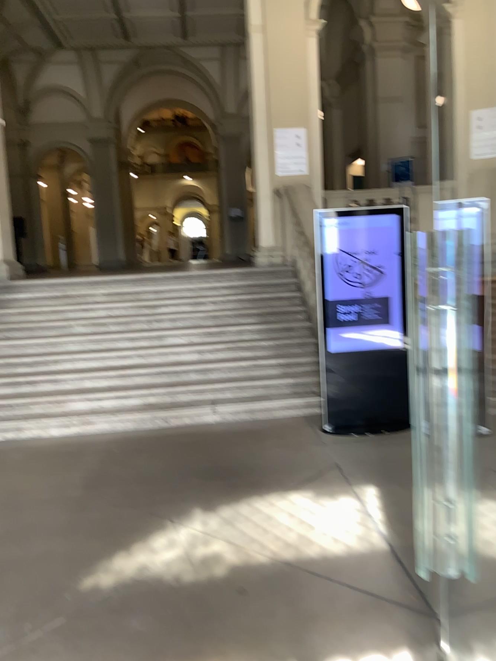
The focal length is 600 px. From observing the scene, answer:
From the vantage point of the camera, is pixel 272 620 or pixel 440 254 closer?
pixel 440 254

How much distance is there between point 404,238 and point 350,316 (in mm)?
770

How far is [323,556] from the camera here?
295 centimetres

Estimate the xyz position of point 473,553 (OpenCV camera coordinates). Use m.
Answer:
(1.03, 1.02, 2.75)

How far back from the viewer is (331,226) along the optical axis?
487 centimetres

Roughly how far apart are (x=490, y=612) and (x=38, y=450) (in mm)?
3582

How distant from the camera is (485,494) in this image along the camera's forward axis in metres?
3.57

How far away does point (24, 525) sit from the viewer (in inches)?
139

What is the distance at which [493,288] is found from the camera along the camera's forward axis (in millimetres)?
4541

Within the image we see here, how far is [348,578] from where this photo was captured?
2.75m

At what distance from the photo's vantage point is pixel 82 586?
2807 mm

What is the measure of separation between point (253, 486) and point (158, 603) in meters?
1.35

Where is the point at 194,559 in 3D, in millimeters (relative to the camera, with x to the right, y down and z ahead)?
(-265, 1138, 3007)

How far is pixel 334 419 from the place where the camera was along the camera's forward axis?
4893 millimetres

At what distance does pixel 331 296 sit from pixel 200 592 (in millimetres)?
2792

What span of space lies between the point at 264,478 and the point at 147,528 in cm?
94

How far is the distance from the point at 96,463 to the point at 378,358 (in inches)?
92.7

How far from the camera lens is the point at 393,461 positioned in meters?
4.16

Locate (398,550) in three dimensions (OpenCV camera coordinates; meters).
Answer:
(0.74, 1.08, 2.95)
